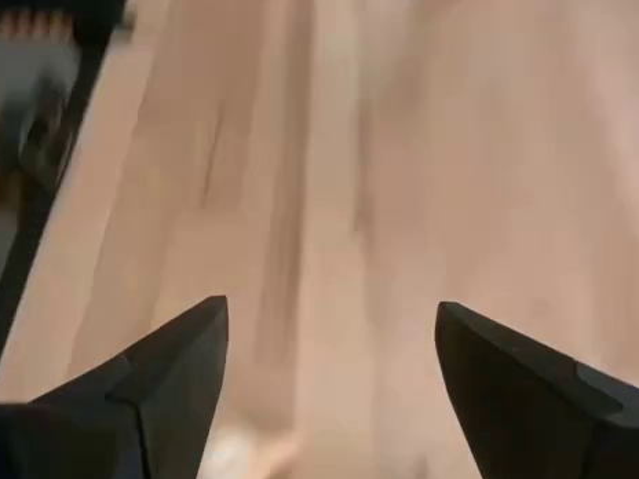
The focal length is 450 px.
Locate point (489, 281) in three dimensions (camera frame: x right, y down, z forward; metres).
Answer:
(0.112, 0.028, 0.302)

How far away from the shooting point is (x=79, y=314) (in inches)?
11.18

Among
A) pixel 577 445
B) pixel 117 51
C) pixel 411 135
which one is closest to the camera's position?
pixel 577 445

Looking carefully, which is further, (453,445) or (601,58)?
(601,58)

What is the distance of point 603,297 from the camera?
298 mm

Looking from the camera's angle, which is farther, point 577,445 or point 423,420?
point 423,420

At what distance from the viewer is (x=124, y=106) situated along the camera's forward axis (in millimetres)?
365

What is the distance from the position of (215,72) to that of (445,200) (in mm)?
224

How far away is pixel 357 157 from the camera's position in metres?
0.345

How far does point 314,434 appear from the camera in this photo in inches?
10.08

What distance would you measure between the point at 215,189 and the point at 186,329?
0.850ft

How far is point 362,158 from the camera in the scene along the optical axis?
34.5 cm

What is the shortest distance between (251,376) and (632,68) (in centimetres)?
40.7

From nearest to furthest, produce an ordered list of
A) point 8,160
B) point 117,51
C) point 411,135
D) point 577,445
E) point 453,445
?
point 577,445 → point 453,445 → point 8,160 → point 411,135 → point 117,51

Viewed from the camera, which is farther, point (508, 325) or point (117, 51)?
point (117, 51)

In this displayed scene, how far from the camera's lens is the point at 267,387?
0.876ft

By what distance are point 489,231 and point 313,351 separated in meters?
0.150

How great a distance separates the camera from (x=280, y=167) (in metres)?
0.340

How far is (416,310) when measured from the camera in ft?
0.957

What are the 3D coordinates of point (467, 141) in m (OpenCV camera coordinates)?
(0.116, -0.077, 0.355)

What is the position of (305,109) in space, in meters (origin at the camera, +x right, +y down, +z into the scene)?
(-0.012, -0.107, 0.367)

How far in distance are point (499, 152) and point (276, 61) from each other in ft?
0.665

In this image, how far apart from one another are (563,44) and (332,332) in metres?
0.338
